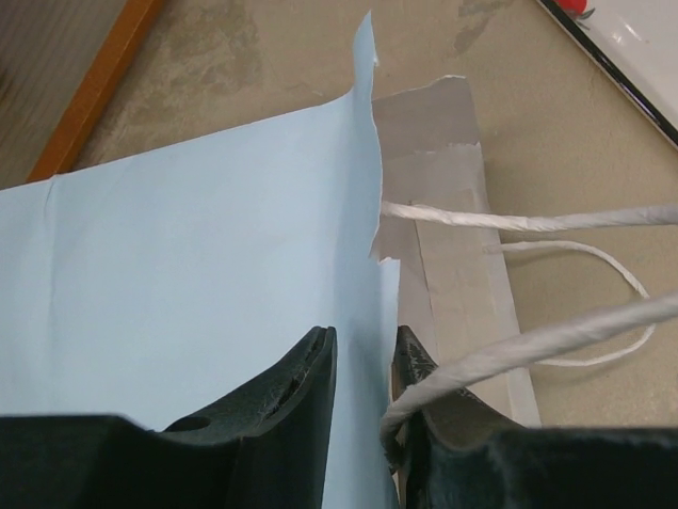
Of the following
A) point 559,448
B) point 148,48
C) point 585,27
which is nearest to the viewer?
point 559,448

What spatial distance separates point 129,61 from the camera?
373mm

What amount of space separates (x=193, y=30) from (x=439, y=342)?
0.31 meters

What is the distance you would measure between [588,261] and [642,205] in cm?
5.2

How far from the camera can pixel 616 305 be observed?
28.4cm

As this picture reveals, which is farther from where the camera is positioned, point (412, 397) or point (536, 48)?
point (536, 48)

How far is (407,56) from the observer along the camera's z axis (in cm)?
33.5

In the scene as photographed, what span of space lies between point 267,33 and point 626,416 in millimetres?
375

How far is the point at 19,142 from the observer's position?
391mm

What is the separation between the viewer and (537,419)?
28.7cm

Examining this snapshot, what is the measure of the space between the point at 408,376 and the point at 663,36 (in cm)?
33.5

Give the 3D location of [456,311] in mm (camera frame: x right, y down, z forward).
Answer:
(81, 39, 306)

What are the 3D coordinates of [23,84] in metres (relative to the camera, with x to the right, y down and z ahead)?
(-0.253, -0.137, 0.396)

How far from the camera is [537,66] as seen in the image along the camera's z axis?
1.029 feet

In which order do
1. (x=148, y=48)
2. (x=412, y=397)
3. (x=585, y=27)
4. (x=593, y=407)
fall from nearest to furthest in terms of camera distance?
(x=412, y=397) < (x=593, y=407) < (x=585, y=27) < (x=148, y=48)

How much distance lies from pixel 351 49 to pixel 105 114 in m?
0.20

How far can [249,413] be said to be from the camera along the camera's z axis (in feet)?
0.26

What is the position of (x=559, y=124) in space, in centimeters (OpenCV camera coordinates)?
(15.4, -9.1, 30.6)

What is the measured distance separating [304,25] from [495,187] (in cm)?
19.1

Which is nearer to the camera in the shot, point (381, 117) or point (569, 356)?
point (569, 356)

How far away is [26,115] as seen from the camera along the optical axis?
0.39 meters

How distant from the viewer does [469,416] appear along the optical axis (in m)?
0.07

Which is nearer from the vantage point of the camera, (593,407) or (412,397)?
(412,397)
